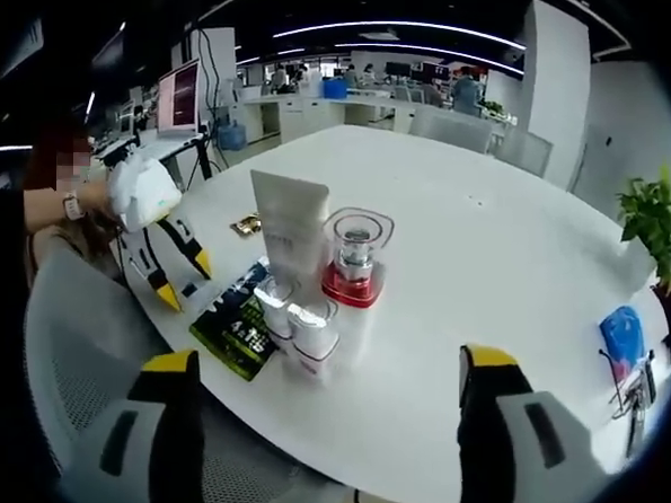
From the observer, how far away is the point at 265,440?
165 mm

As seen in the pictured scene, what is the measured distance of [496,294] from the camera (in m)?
0.290

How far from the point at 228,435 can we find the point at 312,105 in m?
2.938

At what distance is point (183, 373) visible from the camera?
0.237 ft

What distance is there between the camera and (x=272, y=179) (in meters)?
0.138

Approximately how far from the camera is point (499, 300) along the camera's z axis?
282 millimetres

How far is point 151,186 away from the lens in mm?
173

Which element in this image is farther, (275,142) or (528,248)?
(275,142)

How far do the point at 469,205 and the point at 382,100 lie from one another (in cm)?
257.7

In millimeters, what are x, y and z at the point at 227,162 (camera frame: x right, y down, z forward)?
(-1433, -1171, 2765)

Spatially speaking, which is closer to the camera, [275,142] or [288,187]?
[288,187]

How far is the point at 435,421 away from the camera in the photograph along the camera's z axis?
0.174 m

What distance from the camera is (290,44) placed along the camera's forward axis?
4.027m

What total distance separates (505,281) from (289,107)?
3065mm

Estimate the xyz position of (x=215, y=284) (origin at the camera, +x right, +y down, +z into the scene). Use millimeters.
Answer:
(-172, 49, 311)

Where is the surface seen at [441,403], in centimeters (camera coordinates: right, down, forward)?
(10.8, 15.4, 18.8)

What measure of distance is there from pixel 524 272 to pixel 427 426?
0.316 m

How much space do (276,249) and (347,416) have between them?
0.551 ft

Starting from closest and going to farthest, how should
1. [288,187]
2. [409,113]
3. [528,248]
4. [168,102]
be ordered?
[288,187] < [528,248] < [168,102] < [409,113]

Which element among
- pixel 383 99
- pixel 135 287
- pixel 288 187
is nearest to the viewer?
pixel 288 187

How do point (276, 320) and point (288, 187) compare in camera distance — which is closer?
point (288, 187)

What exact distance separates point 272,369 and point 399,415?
138mm

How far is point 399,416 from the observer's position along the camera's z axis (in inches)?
7.17
